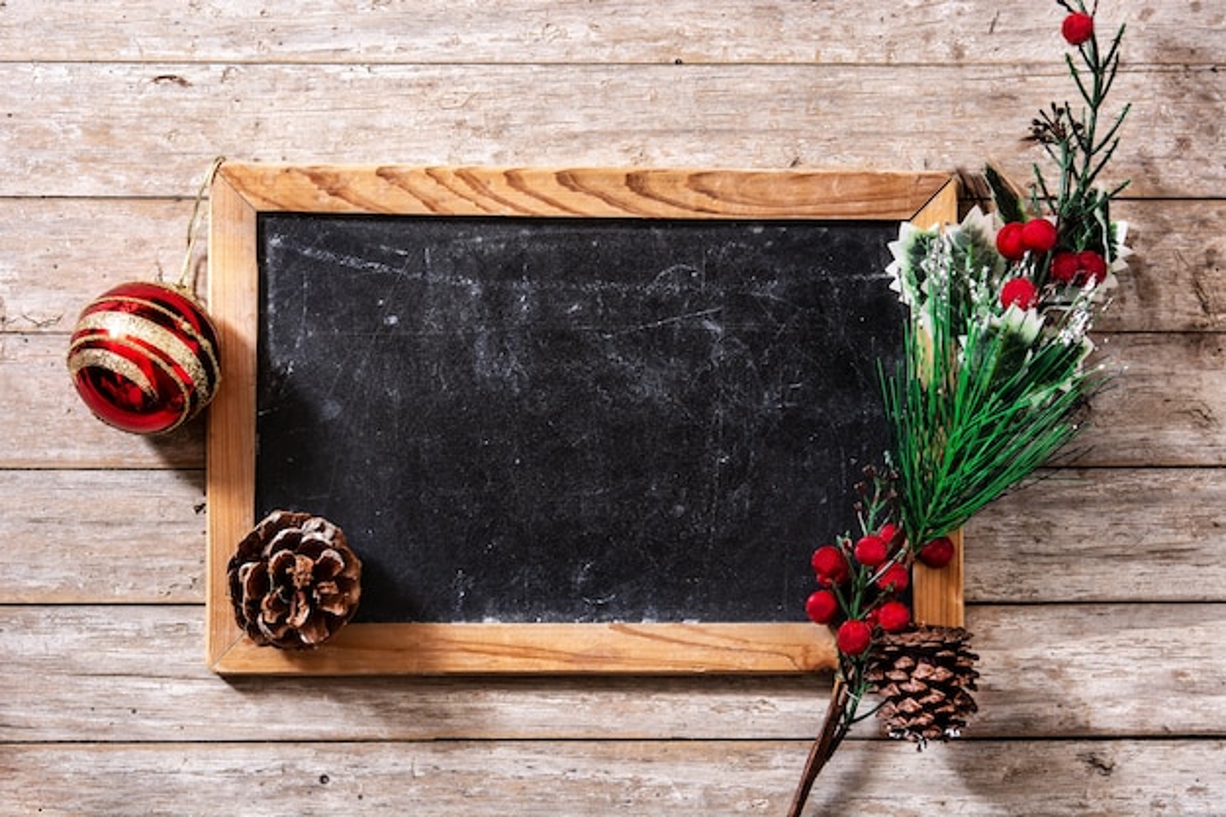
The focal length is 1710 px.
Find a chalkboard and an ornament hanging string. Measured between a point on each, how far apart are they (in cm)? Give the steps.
Chalkboard: pixel (557, 406), depth ≈ 69.5 cm
Ornament hanging string: pixel (194, 230), depth ≈ 69.8 cm
Difference in the image plane ≈ 16.5 cm
Depth difference = 69.8 - 69.5 = 0.3 cm
Straight-line distance = sqrt(difference in the image plane^2 + depth difference^2) = sqrt(16.5^2 + 0.3^2) = 16.5 cm
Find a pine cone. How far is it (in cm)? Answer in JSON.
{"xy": [294, 580], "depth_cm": 65.3}
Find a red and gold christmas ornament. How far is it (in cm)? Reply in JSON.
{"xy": [145, 357], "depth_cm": 63.6}
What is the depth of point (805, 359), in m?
0.700
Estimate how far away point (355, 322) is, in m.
0.691
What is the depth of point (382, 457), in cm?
69.2
